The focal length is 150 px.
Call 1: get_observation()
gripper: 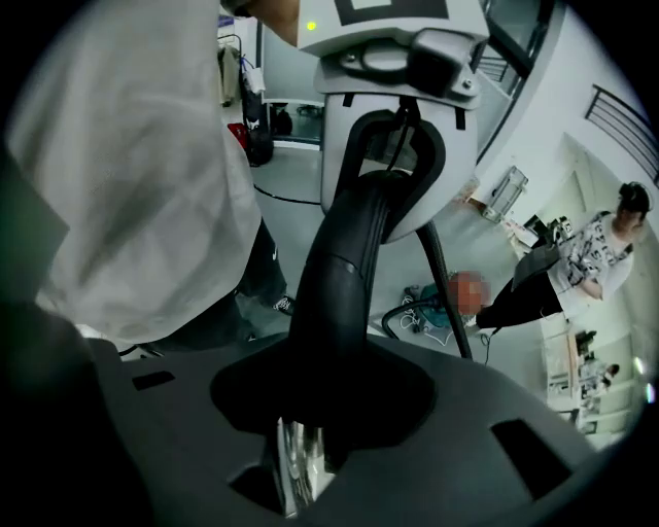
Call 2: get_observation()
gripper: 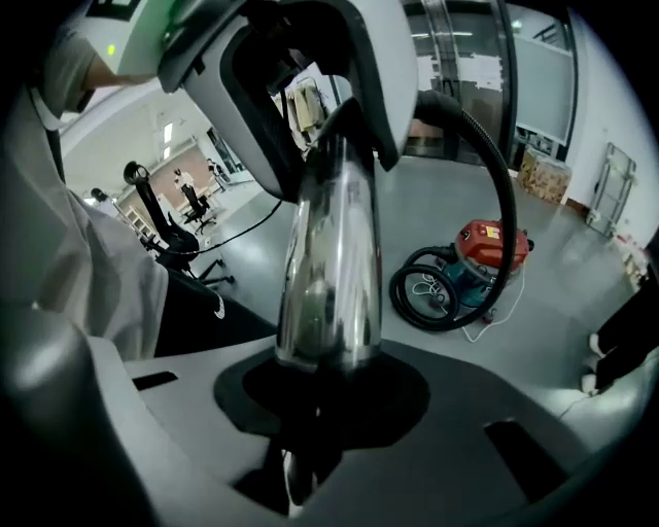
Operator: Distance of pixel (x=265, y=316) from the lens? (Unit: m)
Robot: 0.96 metres
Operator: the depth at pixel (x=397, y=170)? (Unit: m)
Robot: 1.86 metres
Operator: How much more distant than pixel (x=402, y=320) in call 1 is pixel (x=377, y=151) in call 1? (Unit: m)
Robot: 1.07 metres
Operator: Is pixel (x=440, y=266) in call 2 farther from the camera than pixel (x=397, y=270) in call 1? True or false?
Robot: false
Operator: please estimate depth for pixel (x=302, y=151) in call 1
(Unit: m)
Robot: 2.00 metres
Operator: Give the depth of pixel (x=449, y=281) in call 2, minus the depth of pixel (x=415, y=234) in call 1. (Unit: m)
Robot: -0.85 metres
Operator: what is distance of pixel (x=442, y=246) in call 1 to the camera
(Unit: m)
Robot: 1.43 metres
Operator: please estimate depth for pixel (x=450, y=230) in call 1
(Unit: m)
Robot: 1.61 metres
